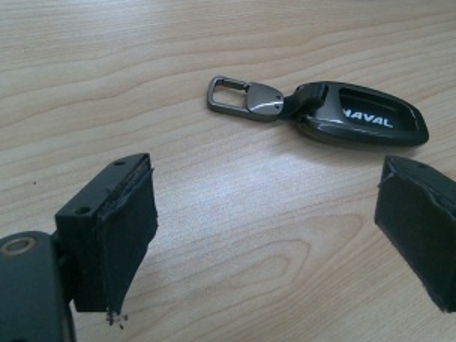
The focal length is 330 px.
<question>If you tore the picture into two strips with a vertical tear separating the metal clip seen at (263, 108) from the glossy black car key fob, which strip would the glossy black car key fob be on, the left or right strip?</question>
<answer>Right</answer>
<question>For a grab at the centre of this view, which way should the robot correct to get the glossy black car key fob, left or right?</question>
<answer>Right</answer>
